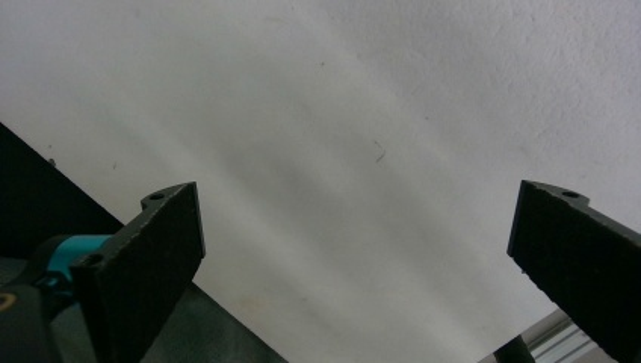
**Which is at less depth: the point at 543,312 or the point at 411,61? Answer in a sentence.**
The point at 411,61 is closest.

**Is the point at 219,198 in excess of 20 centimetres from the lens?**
No

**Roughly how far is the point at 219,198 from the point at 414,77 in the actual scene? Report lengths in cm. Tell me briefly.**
Somewhere around 9.0 centimetres.

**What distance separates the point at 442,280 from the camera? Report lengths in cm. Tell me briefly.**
Close to 14.1 centimetres.

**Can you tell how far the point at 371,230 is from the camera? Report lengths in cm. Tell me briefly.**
Maybe 13.7 centimetres.

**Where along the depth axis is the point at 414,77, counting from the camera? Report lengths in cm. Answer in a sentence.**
That's 12.3 centimetres.

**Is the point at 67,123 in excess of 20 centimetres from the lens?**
No

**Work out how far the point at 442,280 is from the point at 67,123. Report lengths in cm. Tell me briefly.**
Close to 16.7 centimetres.

